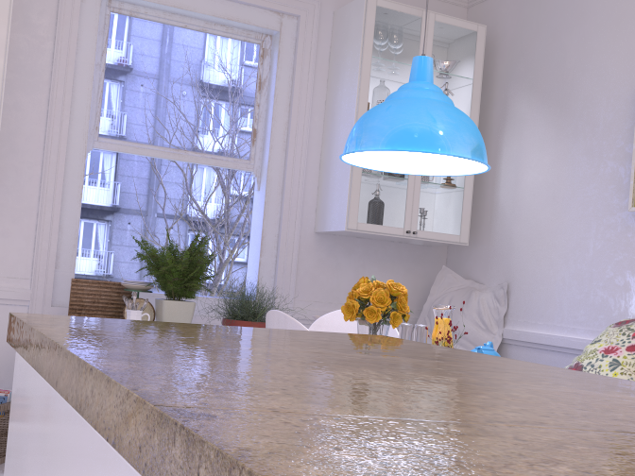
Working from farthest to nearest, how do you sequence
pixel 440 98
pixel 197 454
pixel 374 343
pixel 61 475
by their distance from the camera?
pixel 440 98, pixel 374 343, pixel 61 475, pixel 197 454

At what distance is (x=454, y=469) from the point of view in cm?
39

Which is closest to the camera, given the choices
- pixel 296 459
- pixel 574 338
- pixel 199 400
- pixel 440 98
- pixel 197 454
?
pixel 296 459

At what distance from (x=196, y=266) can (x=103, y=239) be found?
12.9 ft

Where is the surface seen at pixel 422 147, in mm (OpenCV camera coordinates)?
(363, -311, 2899)

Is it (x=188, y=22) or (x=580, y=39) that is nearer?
(x=580, y=39)

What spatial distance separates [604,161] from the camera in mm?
4185

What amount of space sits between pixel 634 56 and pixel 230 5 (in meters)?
2.18

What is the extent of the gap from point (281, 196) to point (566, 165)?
1.59 meters

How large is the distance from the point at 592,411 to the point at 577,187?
386 cm

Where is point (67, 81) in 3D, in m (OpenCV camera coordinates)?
(-1.28, -0.80, 4.32)

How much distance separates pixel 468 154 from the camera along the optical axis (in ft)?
9.69

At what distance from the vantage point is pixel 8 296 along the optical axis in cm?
416

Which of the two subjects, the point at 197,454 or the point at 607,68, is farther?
the point at 607,68

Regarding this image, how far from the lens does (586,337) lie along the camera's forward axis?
13.6 feet

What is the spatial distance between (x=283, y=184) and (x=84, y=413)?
4.20m

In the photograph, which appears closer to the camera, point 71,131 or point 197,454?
point 197,454

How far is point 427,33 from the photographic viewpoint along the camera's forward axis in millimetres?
4806

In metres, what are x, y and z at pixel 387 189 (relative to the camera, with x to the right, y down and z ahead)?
(0.39, -0.27, 4.68)

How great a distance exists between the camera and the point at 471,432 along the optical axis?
51 cm

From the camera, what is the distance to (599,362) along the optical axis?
3.46m

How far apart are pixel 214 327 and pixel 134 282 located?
2.76 meters

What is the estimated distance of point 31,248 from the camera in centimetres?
423
